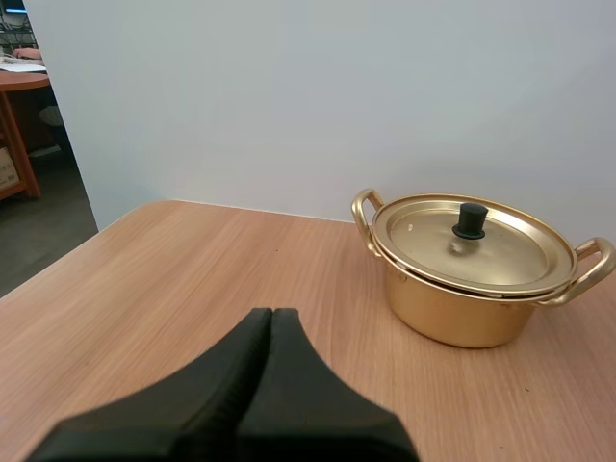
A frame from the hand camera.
<question>Who is nearer to the camera, pixel (533, 122) or pixel (551, 271)?</question>
<answer>pixel (551, 271)</answer>
<question>Range to pixel (156, 174)?</question>
<answer>53.6cm</answer>
<question>Camera distance of pixel (564, 339)?</question>
<answer>32.3cm</answer>
<question>Looking at this photo, what's the depth of pixel (489, 110)?</question>
<answer>40.1cm</answer>
<question>Can you tell how far pixel (22, 250) is from the camera?</question>
<answer>153.2cm</answer>
<question>How far is pixel (533, 196) from me, looking through this camera?</question>
<answer>43.5cm</answer>
